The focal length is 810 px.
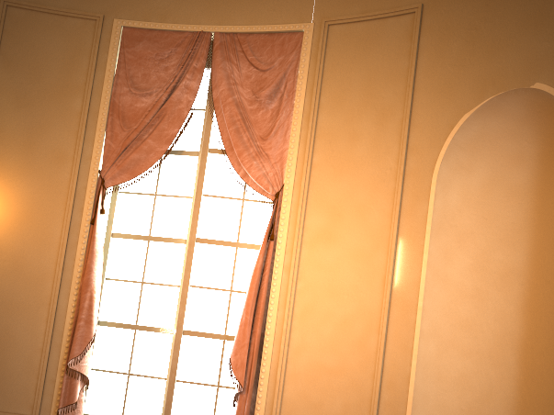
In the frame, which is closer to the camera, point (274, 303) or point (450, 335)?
point (450, 335)

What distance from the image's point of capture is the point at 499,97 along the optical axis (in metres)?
4.51

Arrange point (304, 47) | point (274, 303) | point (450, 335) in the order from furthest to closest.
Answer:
point (304, 47) > point (274, 303) > point (450, 335)

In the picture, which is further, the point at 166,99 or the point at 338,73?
the point at 166,99

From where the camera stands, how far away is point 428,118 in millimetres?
4783

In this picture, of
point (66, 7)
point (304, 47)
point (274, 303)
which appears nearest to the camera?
point (274, 303)

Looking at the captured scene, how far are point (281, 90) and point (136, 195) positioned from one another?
127 centimetres

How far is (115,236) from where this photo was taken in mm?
5718

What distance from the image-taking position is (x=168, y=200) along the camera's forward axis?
5696mm

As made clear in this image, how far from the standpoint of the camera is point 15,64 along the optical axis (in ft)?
18.7

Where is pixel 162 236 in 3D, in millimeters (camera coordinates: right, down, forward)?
(-793, 202, 5644)

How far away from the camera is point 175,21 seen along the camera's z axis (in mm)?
5749

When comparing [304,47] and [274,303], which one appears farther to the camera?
[304,47]

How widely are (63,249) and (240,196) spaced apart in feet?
4.02

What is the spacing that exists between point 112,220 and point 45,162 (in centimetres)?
59

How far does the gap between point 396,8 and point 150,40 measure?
5.65 feet

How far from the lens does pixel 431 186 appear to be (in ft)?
15.3

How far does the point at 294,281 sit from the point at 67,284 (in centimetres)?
156

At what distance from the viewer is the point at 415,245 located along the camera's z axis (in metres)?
4.63

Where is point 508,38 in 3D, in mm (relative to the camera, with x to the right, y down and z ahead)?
(1265, -922, 4522)

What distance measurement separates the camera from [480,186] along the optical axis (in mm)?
4750

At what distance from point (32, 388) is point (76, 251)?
0.95m

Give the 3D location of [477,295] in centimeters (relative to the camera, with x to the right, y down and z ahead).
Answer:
(115, 50, 463)
